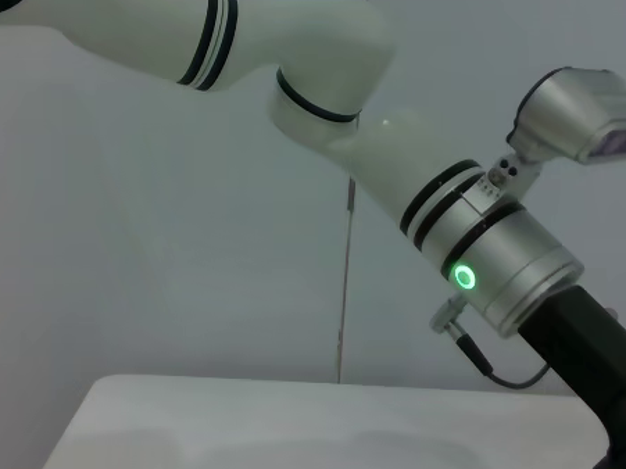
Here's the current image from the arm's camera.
- Find the depth of the spot at pixel <353, 45>. Measure in meters. A rough figure will do. Just the number.
= 0.50
- How far back from the lens is the table at <315, 450> (meters)? A rough figure will do. Just the number.
= 0.65
